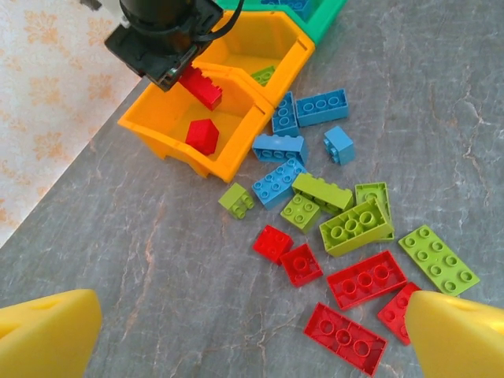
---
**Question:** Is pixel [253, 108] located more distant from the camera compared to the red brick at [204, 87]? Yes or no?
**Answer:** Yes.

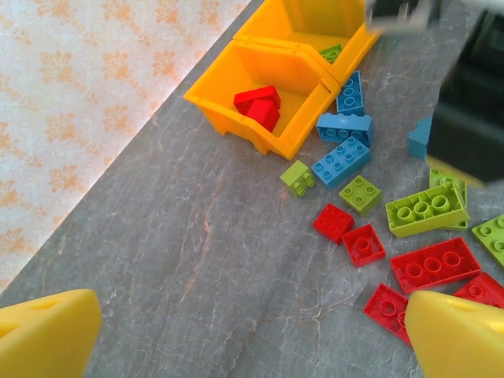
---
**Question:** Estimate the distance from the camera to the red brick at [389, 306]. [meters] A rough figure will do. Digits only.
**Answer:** 0.28

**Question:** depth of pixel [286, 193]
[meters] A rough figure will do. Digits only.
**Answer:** 0.39

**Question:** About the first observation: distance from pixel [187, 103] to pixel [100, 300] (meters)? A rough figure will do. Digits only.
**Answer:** 0.32

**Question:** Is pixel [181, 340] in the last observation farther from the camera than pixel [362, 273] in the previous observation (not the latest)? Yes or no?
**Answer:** Yes.

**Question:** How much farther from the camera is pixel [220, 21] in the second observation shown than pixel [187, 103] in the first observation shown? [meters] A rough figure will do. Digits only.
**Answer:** 0.15

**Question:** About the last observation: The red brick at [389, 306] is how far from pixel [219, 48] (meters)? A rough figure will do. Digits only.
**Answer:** 0.56

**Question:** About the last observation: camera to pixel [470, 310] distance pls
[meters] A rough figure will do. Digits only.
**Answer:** 0.08

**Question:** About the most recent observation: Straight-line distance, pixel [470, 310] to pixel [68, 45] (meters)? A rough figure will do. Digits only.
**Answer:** 0.59

